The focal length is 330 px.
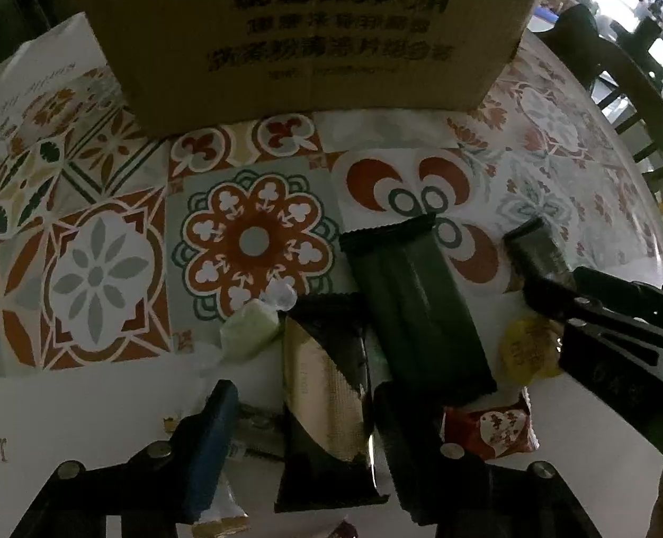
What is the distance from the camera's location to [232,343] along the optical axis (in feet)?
0.429

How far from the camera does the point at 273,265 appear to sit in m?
0.151

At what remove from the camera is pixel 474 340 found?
13.9 cm

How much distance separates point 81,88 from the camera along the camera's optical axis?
200 mm

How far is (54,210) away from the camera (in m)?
0.153

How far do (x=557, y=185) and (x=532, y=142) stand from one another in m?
0.040

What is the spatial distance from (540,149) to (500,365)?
177 mm

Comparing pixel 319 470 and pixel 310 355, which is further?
pixel 310 355

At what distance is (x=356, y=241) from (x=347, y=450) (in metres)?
0.089

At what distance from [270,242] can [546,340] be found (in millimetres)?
146

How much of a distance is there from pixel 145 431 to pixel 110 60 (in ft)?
0.589

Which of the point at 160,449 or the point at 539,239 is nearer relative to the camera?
the point at 160,449

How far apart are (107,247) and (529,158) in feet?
0.926

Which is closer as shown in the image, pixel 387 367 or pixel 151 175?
pixel 387 367

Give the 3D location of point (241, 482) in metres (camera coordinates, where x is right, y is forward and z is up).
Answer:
(-0.037, 0.113, -0.090)

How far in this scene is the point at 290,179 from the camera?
169 mm

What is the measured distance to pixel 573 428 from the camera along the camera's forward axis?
0.441 ft

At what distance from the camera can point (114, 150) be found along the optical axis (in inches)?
6.72

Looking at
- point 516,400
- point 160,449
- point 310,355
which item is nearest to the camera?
point 160,449

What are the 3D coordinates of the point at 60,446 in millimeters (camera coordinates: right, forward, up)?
(-141, 105, -88)

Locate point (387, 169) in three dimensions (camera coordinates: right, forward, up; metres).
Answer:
(0.032, 0.178, 0.057)

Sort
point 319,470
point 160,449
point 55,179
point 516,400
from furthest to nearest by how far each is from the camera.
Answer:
point 55,179 → point 516,400 → point 319,470 → point 160,449

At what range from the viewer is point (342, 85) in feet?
0.557
